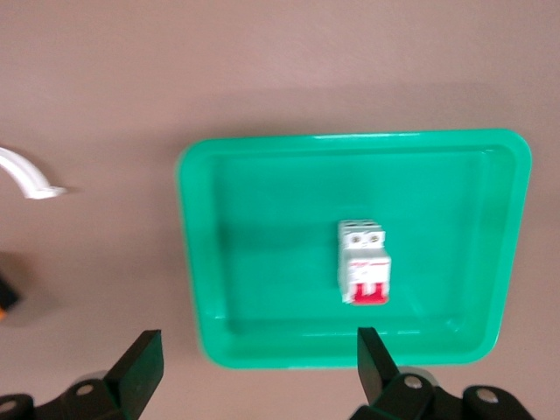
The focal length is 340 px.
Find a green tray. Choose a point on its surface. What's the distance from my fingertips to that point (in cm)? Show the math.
Where the fingertips would meet: at (259, 334), depth: about 16.4 cm
Green tray: at (265, 200), depth: about 35.6 cm
Forward = object depth - fingertip depth = 35.6 - 16.4 = 19.2 cm
Right of the fingertips: about -0.7 cm
Down from the fingertips: about -7.1 cm
Straight-line distance = sqrt(forward^2 + right^2 + down^2) = sqrt(19.2^2 + (-0.7)^2 + (-7.1)^2) = 20.5 cm
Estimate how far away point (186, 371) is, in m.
0.43
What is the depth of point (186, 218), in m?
0.34
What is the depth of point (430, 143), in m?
0.31
